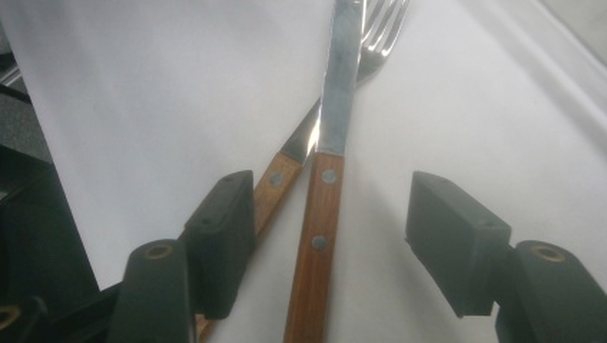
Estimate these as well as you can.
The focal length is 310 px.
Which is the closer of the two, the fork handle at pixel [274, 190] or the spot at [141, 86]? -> The fork handle at pixel [274, 190]
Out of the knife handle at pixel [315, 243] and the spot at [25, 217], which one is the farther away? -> The spot at [25, 217]
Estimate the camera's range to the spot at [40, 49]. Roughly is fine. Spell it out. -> One hundred eighty-eight millimetres
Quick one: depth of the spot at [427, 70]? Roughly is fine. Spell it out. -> One hundred forty millimetres
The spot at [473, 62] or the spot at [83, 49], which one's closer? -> The spot at [473, 62]
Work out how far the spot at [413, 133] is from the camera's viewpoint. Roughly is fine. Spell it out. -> One hundred thirty-seven millimetres
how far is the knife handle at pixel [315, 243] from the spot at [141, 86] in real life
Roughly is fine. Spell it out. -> One hundred twenty-eight millimetres
